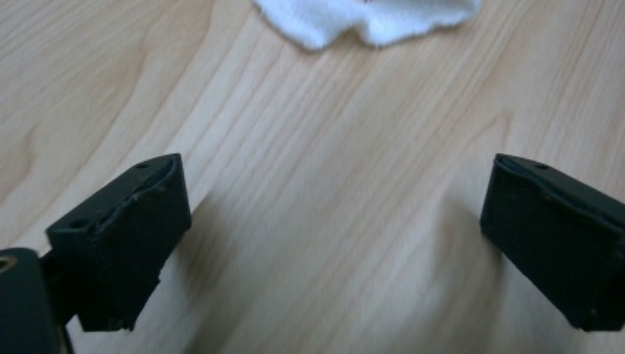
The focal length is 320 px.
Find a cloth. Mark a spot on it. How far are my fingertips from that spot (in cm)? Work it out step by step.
Where the fingertips would meet: at (341, 182), depth ≈ 11.2 cm
Cloth: at (311, 21), depth ≈ 13.0 cm
Forward = object depth − fingertip depth = 13.0 − 11.2 = 1.8 cm
Right of the fingertips ≈ -1.0 cm
Down from the fingertips ≈ -6.5 cm
Distance = √(forward² + right² + down²) = √(1.8² + (-1.0)² + (-6.5)²) = 6.8 cm
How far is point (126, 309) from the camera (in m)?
0.061
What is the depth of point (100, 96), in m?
0.115
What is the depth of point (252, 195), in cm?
10.0
